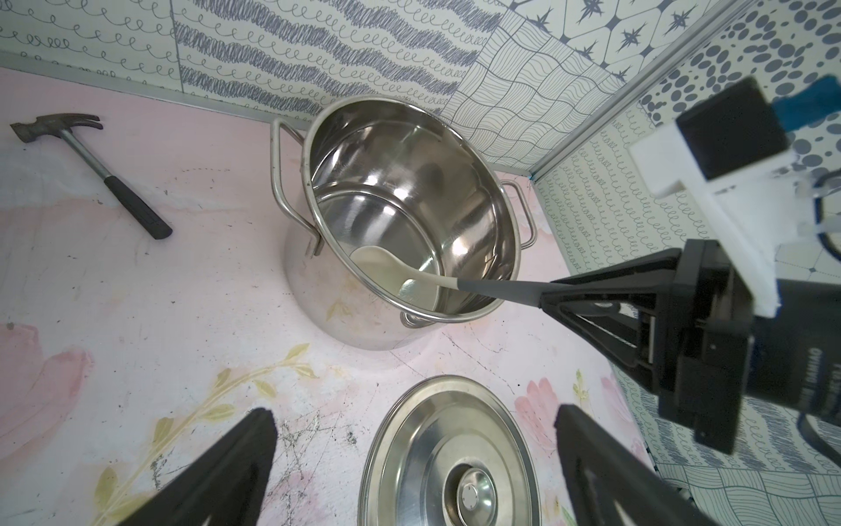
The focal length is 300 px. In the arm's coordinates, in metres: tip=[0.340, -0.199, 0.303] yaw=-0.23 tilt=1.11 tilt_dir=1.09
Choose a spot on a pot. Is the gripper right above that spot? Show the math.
Pot: pixel (409, 151)
Where the gripper would land: (290, 451)
Gap right in the picture ≈ 0.071 m
Gap up in the picture ≈ 0.343 m
Picture right, in the arm's axes = (cos(yaw), sin(yaw)) = (cos(-0.23), sin(-0.23)) = (0.974, -0.228)
Picture up, in the arm's axes = (-sin(yaw), cos(yaw)) = (0.228, 0.974)
Move = gap right × picture right + gap up × picture up = 0.071 × (0.974, -0.228) + 0.343 × (0.228, 0.974) = (0.147, 0.318) m
Target = tip + move = (0.340, -0.199) + (0.147, 0.318) = (0.487, 0.119) m
Length of the move = √(0.147² + 0.318²) = 0.350 m
Lined up (within 0.02 m)? 0.350 ≥ 0.02, so no
